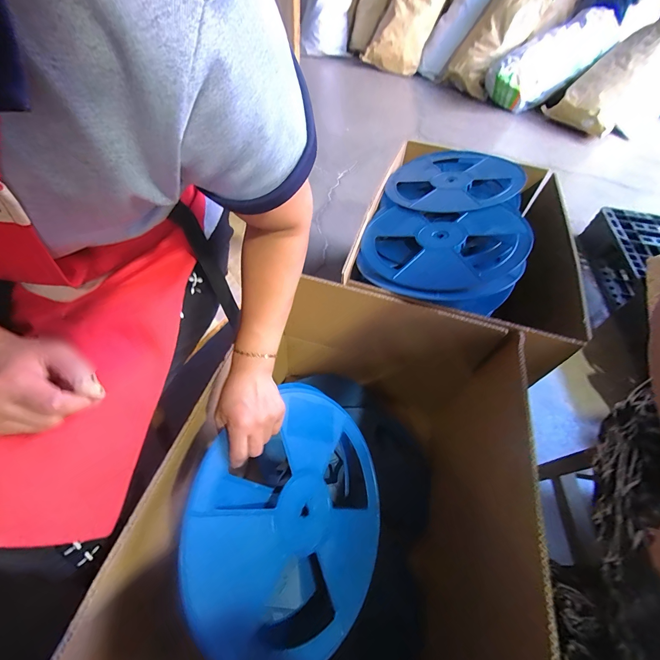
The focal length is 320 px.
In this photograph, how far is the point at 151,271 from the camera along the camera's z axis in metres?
0.374

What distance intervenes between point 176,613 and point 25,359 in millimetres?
419

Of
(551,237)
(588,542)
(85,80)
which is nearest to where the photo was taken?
(85,80)

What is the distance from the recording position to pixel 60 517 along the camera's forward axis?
0.278 metres

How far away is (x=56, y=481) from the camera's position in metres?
0.283

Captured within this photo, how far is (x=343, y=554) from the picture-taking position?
0.452m

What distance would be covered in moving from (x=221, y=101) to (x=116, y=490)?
350 millimetres

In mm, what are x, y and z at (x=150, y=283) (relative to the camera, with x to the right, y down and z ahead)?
(-208, -54, 371)

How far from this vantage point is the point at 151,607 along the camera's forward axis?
0.411m

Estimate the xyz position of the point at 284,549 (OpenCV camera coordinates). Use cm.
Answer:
(-5.7, 27.3, 39.7)

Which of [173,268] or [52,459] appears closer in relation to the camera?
[52,459]

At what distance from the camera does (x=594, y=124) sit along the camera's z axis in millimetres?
1849

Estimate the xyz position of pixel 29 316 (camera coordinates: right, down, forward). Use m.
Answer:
(-0.305, -0.013, 0.324)

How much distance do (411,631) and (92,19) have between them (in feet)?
2.617

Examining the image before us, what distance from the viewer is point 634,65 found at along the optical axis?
5.453 ft

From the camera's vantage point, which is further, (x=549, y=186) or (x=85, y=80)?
(x=549, y=186)

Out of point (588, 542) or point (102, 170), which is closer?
point (102, 170)

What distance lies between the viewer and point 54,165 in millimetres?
165

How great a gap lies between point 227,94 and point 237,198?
7.8cm

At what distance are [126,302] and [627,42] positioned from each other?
9.201 ft

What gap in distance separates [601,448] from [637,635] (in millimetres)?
241

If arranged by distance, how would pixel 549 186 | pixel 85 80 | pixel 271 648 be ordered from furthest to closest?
pixel 549 186, pixel 271 648, pixel 85 80

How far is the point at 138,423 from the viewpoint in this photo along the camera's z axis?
1.119ft
